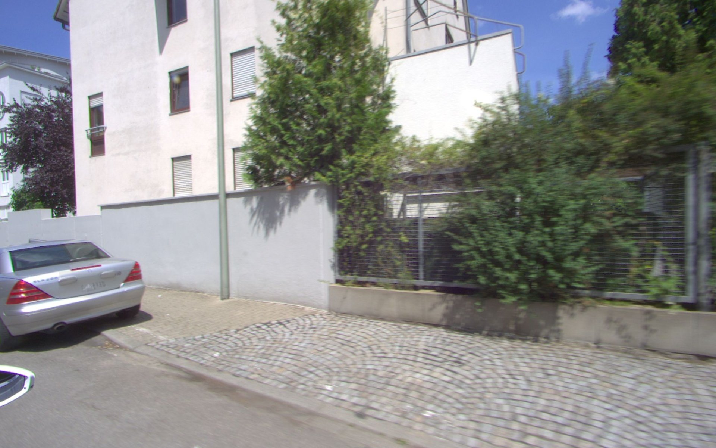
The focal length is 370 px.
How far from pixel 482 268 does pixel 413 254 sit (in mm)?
1449

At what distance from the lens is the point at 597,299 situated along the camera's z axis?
428 centimetres

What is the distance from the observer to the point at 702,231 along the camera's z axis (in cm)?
364

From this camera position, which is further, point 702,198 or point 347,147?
point 347,147

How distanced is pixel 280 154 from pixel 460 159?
292cm

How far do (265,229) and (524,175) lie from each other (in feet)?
14.3

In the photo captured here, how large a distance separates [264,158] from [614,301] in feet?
17.6

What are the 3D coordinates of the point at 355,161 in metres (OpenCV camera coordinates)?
(-0.05, -1.04, 5.72)

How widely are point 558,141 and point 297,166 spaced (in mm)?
3769

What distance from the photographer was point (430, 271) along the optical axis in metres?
5.34

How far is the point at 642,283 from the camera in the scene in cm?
404

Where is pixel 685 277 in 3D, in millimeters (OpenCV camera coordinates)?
(3477, 479, 3887)

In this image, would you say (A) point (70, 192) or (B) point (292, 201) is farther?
(A) point (70, 192)

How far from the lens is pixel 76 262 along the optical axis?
5056mm

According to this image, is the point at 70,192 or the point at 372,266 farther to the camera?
the point at 70,192

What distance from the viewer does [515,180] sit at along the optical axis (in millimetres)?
4214

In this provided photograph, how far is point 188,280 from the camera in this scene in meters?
7.84

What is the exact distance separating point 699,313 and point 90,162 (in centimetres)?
1753

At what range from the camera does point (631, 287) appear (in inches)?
159

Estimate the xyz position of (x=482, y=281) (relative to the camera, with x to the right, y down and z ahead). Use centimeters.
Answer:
(147, 57, 433)

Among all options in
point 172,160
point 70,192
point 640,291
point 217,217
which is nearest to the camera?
point 640,291

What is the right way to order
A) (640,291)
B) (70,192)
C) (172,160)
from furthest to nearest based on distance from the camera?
(70,192)
(172,160)
(640,291)

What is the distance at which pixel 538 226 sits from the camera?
417cm
